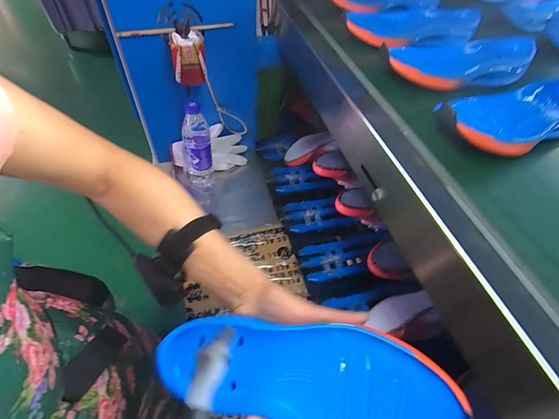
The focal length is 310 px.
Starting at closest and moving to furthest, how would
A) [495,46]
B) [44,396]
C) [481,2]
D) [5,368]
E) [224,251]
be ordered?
[5,368] → [44,396] → [224,251] → [495,46] → [481,2]

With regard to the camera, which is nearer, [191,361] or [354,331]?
[354,331]

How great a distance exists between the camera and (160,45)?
2.333ft

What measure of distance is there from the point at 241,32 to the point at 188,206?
523mm

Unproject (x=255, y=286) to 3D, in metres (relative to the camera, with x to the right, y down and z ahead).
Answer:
(-0.025, 0.080, 0.322)

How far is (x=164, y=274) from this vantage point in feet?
1.17

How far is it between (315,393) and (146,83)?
77.9 centimetres

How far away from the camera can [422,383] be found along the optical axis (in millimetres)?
229

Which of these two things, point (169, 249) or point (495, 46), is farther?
point (495, 46)

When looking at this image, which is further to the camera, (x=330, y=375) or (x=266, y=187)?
(x=266, y=187)

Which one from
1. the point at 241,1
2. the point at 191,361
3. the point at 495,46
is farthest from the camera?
the point at 241,1

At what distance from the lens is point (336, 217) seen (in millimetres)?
815

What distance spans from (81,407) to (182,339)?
0.11 meters

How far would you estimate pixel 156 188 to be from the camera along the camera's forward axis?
0.35m

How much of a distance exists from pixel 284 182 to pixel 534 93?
561mm

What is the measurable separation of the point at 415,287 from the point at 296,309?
41.3 cm

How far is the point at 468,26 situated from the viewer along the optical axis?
543 millimetres

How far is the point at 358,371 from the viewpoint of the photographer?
253mm

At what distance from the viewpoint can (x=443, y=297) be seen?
0.59 metres

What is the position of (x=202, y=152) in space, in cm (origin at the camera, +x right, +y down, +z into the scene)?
(-17.9, -13.4, 72.2)

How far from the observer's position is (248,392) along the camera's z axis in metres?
0.27

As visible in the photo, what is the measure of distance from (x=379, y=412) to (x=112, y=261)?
4.652ft

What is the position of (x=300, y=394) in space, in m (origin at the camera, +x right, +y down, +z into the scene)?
(0.017, 0.154, 0.258)
